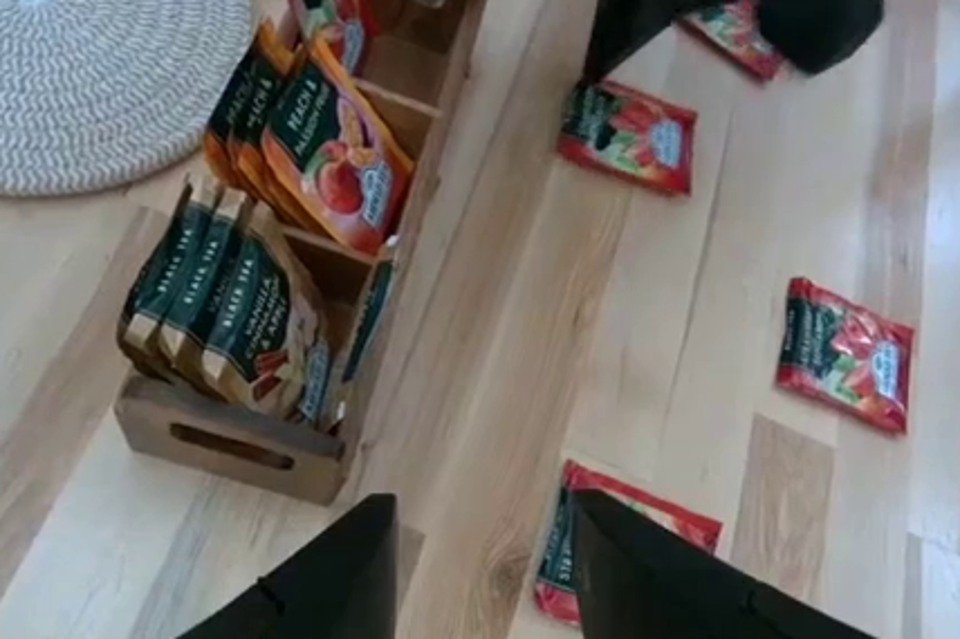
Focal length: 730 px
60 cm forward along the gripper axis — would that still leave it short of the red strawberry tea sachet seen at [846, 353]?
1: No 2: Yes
1: No
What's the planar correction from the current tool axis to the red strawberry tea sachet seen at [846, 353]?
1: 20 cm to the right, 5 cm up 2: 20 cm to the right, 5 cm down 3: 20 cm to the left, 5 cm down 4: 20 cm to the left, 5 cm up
2: 20 cm to the right, 5 cm down
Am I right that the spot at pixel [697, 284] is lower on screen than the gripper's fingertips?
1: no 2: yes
1: no
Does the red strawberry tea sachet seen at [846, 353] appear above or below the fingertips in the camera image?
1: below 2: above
2: above
